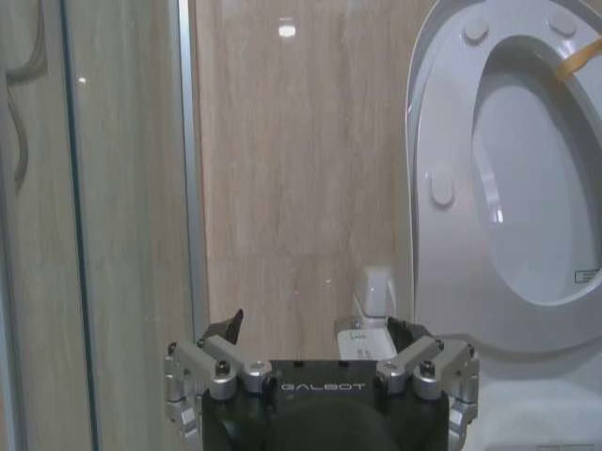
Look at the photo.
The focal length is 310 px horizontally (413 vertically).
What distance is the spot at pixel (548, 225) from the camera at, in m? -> The camera is separated from the spot at pixel (548, 225) by 0.448 meters.
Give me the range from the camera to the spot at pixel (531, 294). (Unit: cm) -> Along the camera's viewing axis, the spot at pixel (531, 294) is 44.2 centimeters out.
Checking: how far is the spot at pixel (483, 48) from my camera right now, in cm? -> The spot at pixel (483, 48) has a depth from the camera of 45.0 centimeters.
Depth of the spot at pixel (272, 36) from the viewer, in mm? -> From where the picture was taken, the spot at pixel (272, 36) is about 814 millimeters away.
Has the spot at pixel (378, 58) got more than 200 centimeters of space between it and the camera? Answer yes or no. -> no
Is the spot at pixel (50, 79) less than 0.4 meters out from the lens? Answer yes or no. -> no
